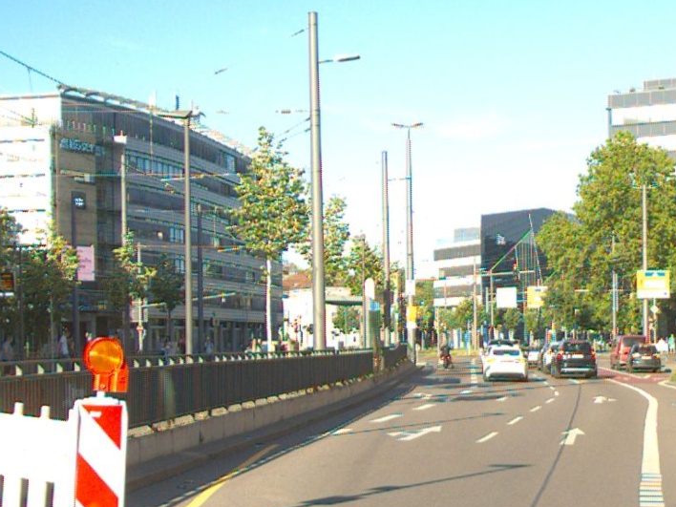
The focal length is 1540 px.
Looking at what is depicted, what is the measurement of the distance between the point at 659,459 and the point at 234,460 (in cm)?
639

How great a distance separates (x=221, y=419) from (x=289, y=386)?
28.7 ft

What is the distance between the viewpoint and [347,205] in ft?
159

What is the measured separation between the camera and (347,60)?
137 ft

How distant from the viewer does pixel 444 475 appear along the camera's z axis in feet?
64.8

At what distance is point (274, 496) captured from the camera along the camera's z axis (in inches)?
653

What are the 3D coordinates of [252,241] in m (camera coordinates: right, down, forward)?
(-1.92, -0.27, 35.68)

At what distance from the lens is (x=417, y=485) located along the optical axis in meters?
18.1

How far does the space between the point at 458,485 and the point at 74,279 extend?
40.5 meters

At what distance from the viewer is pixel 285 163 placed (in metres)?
36.3

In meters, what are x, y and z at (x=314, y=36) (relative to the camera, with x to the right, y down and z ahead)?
(-0.59, -5.50, 41.85)

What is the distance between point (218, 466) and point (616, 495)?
21.6 feet

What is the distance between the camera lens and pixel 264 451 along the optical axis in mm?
24442

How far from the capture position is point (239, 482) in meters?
18.6

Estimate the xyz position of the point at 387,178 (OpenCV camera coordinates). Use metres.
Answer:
(2.27, -3.33, 71.63)

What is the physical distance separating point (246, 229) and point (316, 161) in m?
6.55

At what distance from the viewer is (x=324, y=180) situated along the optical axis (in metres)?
41.7
